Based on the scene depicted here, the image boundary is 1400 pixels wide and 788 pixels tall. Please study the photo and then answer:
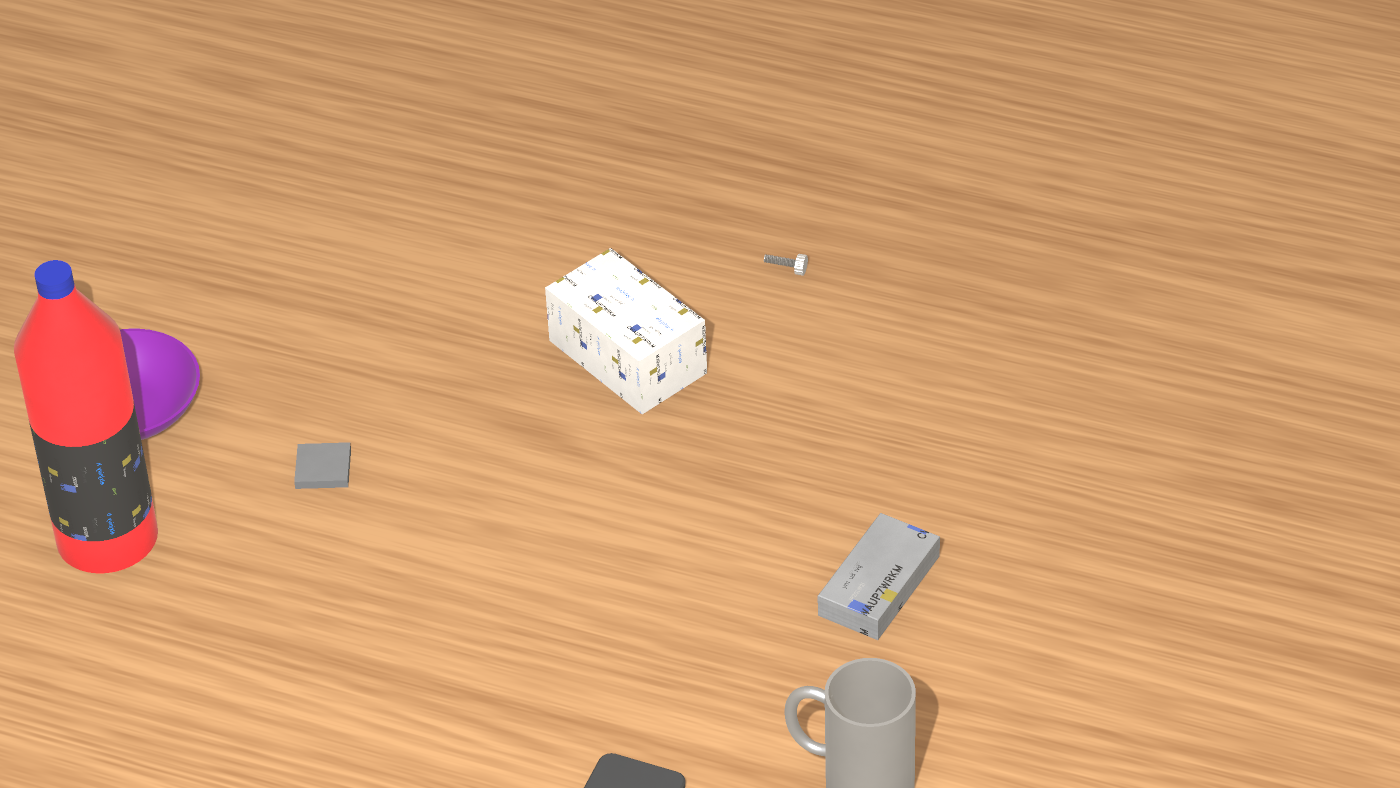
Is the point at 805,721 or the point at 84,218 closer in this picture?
the point at 805,721

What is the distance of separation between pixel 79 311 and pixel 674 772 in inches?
24.04

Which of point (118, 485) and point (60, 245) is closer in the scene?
point (118, 485)

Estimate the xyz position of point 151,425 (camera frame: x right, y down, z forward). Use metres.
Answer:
(-0.487, 0.028, 3.413)

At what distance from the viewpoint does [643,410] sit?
134.08 inches

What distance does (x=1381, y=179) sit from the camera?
3598 mm

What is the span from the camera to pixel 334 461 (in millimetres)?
3367

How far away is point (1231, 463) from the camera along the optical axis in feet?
10.97

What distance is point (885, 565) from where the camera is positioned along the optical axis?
10.613 ft

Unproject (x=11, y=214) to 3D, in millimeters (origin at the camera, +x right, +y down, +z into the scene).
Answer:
(-649, -169, 3625)

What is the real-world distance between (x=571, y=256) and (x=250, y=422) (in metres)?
0.35

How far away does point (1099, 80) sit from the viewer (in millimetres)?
3712

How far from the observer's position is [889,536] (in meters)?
3.26

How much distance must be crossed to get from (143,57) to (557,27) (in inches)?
16.08

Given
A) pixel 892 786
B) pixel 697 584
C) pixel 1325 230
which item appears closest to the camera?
pixel 892 786

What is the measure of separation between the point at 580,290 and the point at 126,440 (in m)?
0.45

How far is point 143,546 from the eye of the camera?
10.815 ft

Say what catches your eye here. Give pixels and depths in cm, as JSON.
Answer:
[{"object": "box", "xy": [878, 576], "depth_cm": 322.6}, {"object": "mug", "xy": [863, 725], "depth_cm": 299.7}]
